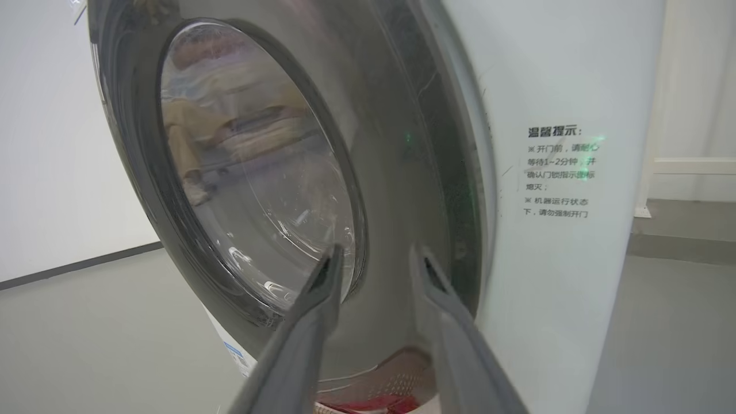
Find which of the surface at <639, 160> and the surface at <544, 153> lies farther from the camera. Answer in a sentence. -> It would be the surface at <544, 153>.
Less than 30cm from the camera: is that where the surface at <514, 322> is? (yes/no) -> yes
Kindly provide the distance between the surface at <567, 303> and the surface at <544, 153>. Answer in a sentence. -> It's about 9.5cm.
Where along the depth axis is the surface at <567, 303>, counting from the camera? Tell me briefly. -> Close to 17.4cm.
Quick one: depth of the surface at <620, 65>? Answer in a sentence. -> The camera is 11.8cm from the surface at <620, 65>.
